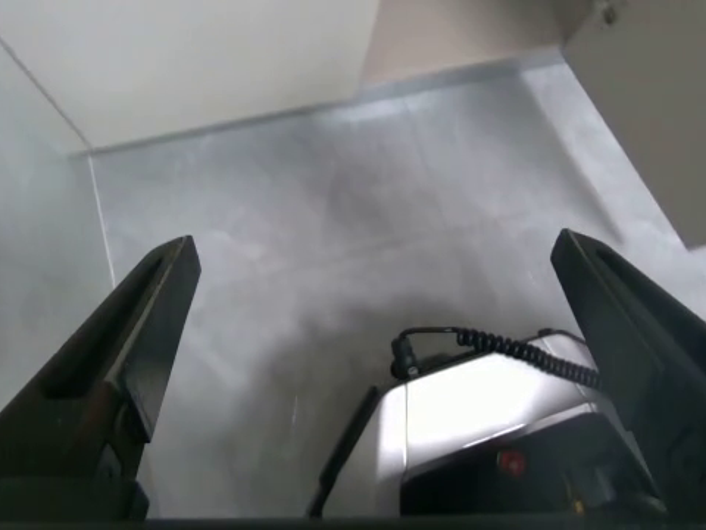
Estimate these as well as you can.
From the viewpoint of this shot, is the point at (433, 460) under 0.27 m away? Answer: no
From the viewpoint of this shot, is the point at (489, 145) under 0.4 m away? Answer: no
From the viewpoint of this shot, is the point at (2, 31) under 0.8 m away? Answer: yes
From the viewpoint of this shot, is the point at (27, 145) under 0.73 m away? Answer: yes
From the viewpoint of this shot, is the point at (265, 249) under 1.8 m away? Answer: yes
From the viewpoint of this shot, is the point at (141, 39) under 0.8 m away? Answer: yes
